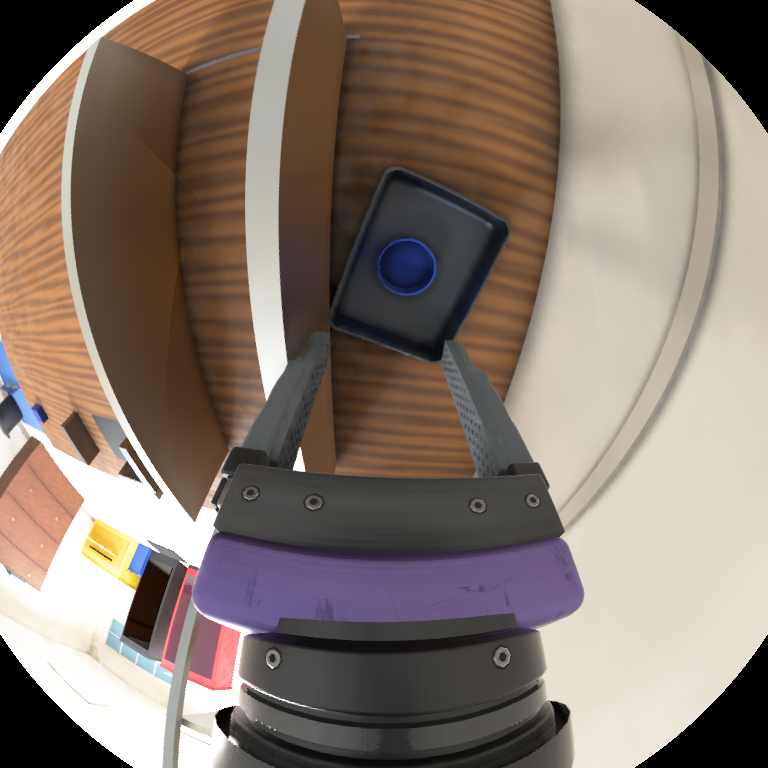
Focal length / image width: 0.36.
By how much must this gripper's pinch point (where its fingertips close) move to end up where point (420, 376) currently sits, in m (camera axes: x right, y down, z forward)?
(0.034, 0.014, 0.106)

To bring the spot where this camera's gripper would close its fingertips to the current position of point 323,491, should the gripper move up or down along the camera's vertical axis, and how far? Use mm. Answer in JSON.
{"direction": "down", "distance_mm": 46}

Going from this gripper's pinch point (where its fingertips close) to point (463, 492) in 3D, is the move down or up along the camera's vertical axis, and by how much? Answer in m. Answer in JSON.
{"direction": "down", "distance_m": 0.047}

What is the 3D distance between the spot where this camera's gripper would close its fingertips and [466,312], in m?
0.08

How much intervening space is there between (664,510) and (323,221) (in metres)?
0.27

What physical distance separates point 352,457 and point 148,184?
0.37 metres

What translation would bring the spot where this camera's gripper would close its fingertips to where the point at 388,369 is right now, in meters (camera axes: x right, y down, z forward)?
(0.003, 0.008, 0.101)

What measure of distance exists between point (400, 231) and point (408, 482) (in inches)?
7.63

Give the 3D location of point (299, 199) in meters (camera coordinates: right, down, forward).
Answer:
(-0.041, -0.090, 0.110)

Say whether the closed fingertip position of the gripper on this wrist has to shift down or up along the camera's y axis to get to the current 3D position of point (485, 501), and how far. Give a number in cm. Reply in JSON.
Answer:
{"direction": "down", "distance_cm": 4.9}

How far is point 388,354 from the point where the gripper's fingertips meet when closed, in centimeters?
9.2

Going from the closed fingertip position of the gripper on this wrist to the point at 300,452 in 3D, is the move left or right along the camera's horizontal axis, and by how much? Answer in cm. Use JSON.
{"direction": "left", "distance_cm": 5.3}

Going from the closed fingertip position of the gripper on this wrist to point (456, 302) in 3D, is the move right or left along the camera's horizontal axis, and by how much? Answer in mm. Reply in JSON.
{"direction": "right", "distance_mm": 60}

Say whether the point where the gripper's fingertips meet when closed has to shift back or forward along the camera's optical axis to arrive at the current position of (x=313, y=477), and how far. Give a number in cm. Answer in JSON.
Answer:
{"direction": "back", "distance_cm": 10.6}

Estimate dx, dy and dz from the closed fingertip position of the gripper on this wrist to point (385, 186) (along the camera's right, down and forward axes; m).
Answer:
(-0.001, -0.127, 0.004)

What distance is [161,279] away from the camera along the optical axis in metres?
0.18

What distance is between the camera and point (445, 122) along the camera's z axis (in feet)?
0.47

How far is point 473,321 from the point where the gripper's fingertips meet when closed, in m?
0.11

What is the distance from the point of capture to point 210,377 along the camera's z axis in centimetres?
27.1

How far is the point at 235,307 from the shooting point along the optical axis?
22.9cm
